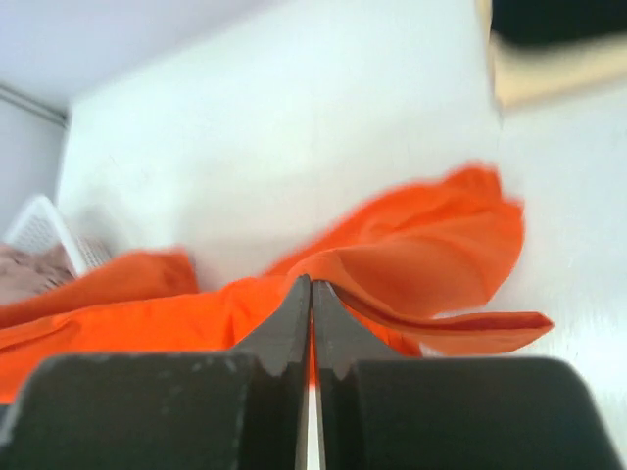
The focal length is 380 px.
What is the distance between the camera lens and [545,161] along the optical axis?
35.6 centimetres

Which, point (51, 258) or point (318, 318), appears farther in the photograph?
point (51, 258)

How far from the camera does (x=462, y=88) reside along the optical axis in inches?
16.11

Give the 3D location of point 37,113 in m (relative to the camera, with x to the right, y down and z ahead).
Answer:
(-0.603, -0.277, 0.823)

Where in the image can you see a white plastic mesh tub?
(34,233)

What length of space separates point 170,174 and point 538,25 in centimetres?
51.2

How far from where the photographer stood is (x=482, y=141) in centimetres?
38.7

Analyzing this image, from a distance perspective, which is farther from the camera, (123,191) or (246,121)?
(123,191)

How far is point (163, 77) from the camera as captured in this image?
26.58 inches

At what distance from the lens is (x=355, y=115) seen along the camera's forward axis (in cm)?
46.7

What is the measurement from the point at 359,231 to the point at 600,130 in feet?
0.78

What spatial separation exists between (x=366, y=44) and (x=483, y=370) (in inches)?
20.50

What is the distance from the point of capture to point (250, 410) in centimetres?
3.4

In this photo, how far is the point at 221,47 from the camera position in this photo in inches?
24.27

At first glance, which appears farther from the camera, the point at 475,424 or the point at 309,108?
the point at 309,108

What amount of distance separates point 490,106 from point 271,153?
270 millimetres

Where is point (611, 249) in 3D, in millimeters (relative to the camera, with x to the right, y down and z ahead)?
(250, 8, 318)

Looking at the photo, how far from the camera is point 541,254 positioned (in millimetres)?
341
